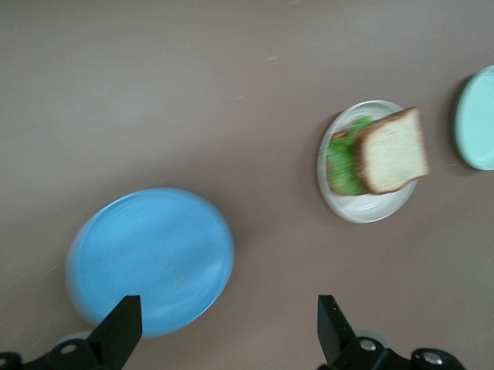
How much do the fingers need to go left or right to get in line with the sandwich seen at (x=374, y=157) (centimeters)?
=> Right by 18.9 centimeters
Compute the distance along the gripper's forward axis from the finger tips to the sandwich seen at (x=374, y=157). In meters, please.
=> Roughly 0.271 meters
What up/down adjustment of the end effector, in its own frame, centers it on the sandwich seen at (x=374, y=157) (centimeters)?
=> Up by 8.2 centimeters
